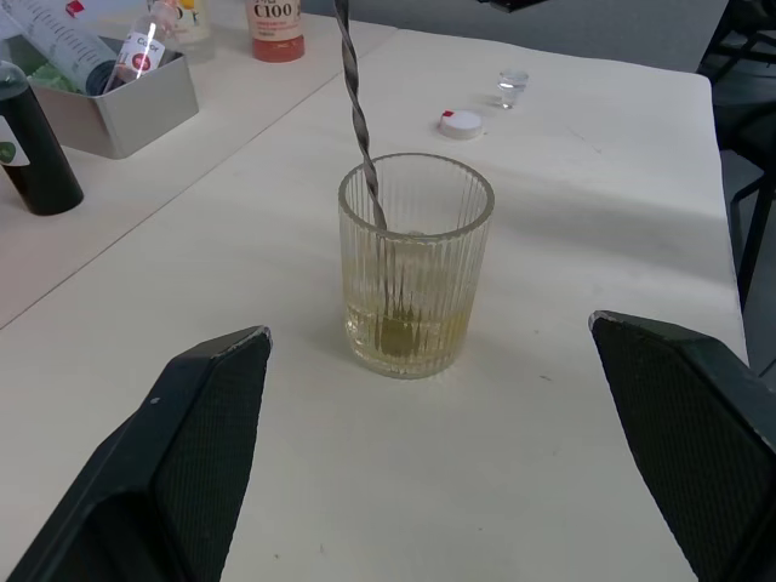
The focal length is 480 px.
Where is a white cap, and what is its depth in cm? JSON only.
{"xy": [456, 124], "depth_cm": 43.7}
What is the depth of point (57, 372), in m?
0.25
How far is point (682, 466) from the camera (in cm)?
7.1
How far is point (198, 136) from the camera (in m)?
0.44
